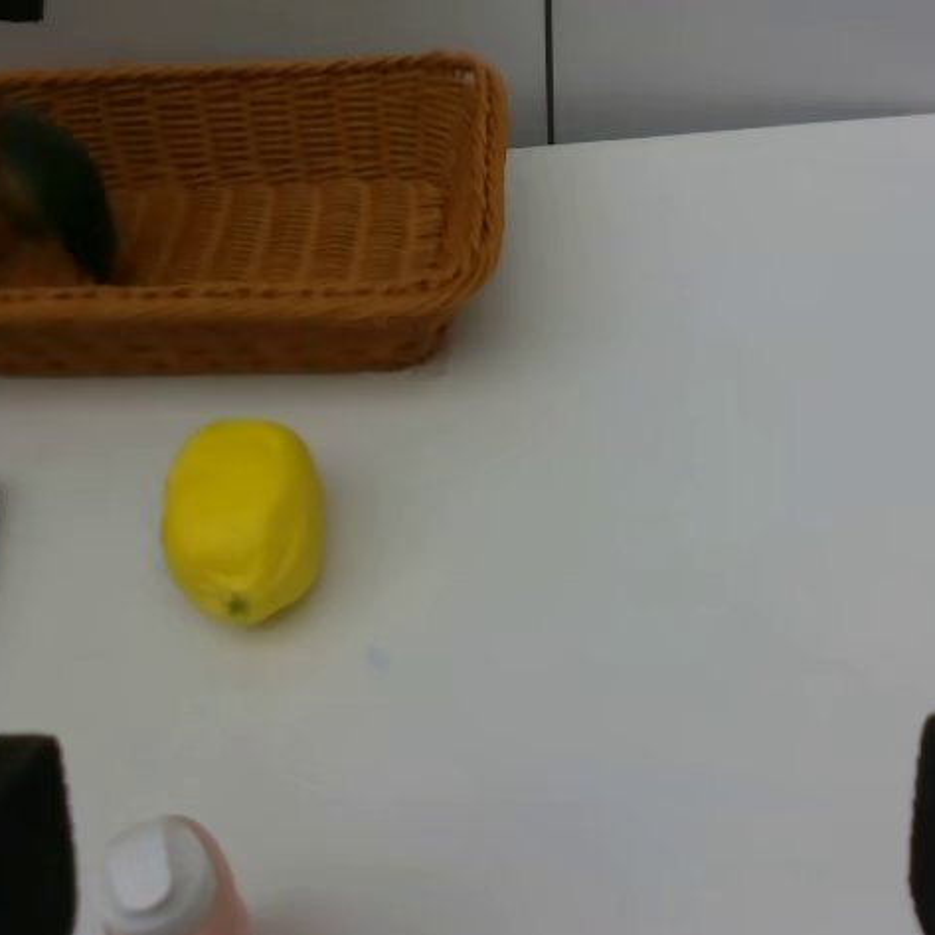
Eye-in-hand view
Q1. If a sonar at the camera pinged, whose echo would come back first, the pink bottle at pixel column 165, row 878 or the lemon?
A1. the pink bottle

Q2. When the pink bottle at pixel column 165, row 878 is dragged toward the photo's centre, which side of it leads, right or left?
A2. right

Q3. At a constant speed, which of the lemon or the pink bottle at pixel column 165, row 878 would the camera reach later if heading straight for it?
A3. the lemon

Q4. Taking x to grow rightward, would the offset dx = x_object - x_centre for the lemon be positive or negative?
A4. negative

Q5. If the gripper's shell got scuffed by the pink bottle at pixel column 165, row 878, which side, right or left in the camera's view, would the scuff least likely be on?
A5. right

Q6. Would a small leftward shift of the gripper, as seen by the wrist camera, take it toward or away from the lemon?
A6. toward

